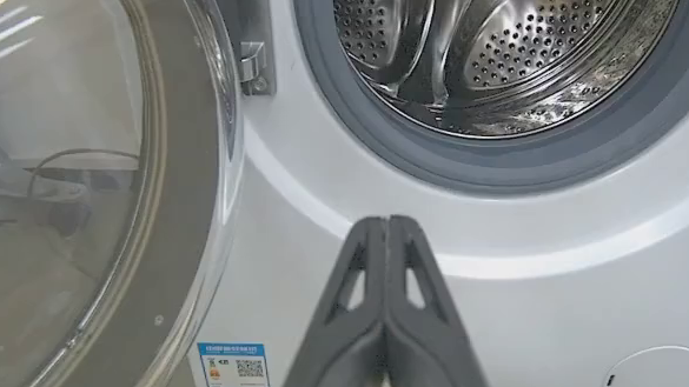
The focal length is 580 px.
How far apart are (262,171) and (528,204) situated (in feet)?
0.76

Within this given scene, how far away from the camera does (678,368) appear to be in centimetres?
57.2

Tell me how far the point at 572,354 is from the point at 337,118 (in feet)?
1.13

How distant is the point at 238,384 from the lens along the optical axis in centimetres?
62.3

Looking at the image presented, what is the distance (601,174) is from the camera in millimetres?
480

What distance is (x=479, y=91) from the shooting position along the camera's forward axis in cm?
83.0

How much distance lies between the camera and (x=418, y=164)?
0.49m

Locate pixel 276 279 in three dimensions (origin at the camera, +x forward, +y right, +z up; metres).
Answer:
(0.540, -0.064, -0.081)

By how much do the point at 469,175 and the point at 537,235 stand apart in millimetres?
90

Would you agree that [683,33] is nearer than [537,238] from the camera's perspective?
Yes

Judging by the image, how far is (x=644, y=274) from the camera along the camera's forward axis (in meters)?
0.51

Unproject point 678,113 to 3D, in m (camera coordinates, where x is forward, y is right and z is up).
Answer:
(0.445, 0.273, 0.066)

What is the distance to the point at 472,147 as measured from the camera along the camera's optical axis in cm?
50.9

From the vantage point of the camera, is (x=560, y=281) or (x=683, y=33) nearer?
(x=683, y=33)

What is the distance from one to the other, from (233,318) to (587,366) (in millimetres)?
366

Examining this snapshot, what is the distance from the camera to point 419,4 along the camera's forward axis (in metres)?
0.78

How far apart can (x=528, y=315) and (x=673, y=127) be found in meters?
0.22

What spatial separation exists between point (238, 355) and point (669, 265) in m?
0.43

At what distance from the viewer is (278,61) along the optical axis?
0.45 m

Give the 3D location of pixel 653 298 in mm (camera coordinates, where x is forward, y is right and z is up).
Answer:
(523, 295, -102)
